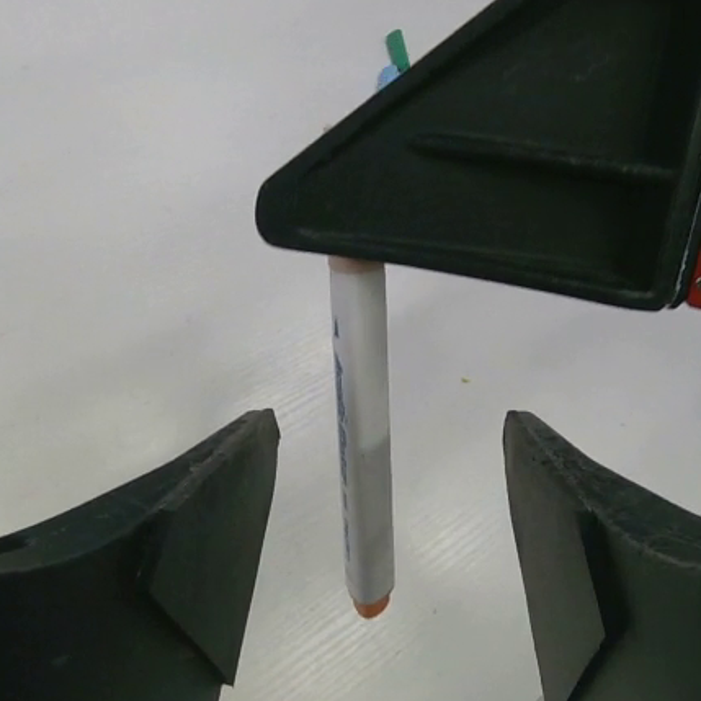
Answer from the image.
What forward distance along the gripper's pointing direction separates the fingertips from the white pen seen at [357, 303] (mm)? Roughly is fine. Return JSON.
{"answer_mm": 10}

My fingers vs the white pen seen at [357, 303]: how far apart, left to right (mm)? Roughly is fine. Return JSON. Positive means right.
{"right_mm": -6}

